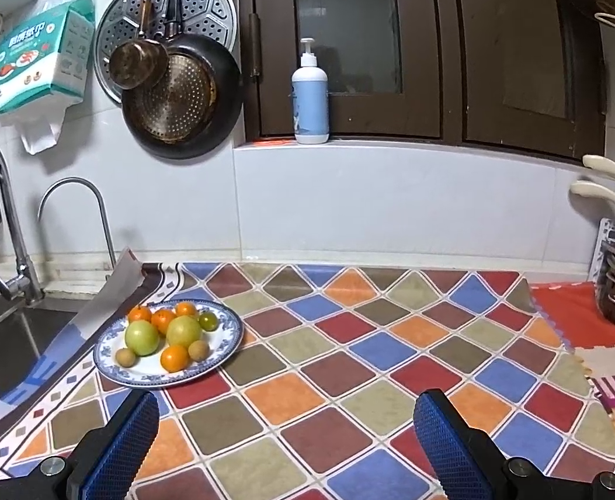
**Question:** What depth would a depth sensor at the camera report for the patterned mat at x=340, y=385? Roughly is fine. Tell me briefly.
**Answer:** It's roughly 396mm from the lens.

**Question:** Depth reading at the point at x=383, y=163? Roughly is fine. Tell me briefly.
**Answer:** Roughly 586mm.

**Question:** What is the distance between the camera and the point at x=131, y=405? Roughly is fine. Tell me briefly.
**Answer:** Close to 89mm.

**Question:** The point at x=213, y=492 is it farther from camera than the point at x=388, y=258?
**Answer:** no

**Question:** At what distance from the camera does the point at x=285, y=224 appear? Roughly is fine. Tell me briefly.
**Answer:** Roughly 639mm.

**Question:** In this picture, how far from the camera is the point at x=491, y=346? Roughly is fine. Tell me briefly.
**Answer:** I'd estimate 453mm.

